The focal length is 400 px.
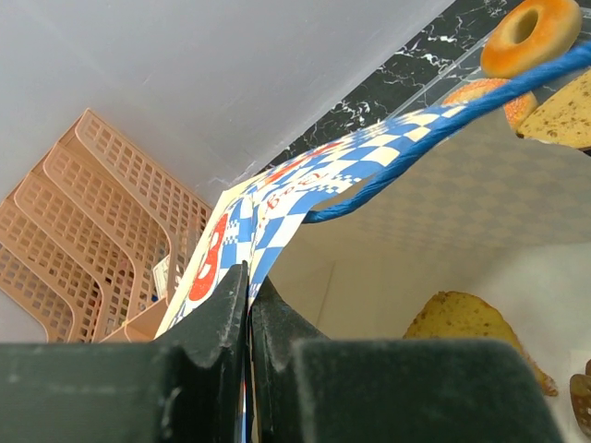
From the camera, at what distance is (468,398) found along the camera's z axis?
0.105ft

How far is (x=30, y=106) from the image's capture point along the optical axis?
1.913ft

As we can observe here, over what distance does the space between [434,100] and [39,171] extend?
599 mm

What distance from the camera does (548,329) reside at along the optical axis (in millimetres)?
265

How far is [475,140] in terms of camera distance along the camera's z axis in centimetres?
19.2

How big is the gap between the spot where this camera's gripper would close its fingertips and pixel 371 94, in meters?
0.539

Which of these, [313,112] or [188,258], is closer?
[188,258]

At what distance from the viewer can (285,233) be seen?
11.4 cm

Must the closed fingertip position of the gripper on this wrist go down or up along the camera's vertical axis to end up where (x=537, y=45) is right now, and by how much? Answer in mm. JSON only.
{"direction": "up", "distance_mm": 192}

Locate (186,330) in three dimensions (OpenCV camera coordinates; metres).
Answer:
(-0.024, 0.024, 0.084)

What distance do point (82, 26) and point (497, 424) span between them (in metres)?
0.672

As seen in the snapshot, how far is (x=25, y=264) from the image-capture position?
2.002ft

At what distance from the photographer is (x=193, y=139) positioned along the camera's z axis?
68.0 centimetres

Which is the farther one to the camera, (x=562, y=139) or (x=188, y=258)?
(x=188, y=258)

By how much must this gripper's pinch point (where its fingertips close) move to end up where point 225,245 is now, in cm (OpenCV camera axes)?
(-1.1, -1.1, 1.5)

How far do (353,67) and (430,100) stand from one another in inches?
7.54

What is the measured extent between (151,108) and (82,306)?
0.361 m

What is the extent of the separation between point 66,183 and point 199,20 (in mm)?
311

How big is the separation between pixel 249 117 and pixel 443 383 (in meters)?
0.682

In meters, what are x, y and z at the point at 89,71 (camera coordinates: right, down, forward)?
(-0.315, -0.229, 0.578)

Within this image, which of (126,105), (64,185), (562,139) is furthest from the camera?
(126,105)

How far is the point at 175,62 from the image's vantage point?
0.602 m

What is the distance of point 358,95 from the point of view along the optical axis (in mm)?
646

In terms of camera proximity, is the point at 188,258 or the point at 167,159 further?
the point at 167,159

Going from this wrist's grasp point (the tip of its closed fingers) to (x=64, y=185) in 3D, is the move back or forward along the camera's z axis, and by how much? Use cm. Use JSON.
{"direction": "forward", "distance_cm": 40.3}

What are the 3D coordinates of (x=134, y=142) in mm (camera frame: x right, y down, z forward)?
(-276, -135, 657)

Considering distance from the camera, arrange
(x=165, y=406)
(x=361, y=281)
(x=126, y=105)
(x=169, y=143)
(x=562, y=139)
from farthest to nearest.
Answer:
1. (x=169, y=143)
2. (x=126, y=105)
3. (x=562, y=139)
4. (x=361, y=281)
5. (x=165, y=406)
